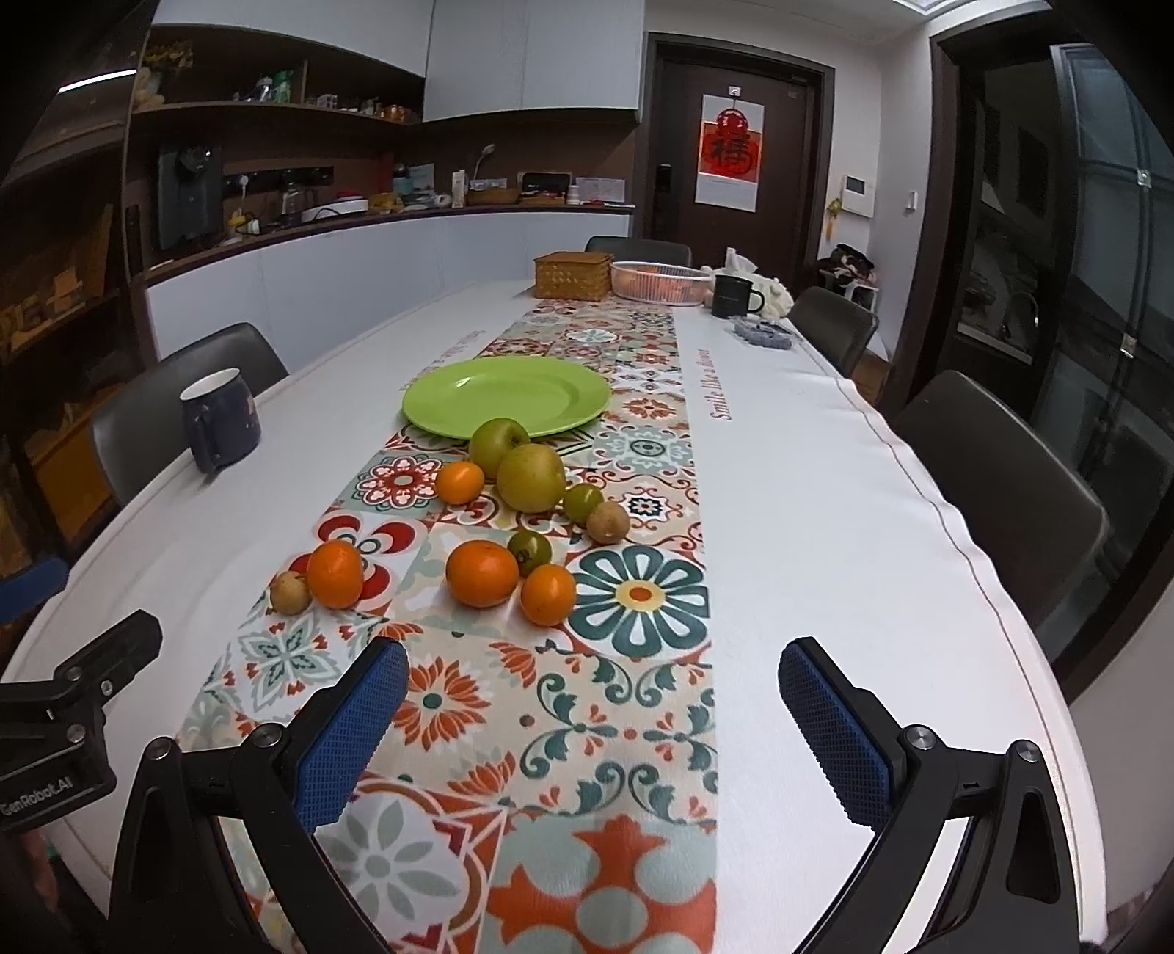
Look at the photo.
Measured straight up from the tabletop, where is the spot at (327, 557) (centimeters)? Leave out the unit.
3.5
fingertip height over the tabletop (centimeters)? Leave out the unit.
10.2
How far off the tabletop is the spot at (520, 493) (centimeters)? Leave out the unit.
2.6
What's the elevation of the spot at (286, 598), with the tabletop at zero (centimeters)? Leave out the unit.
1.8
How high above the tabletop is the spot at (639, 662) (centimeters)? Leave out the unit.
0.0
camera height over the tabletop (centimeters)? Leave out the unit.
20.9
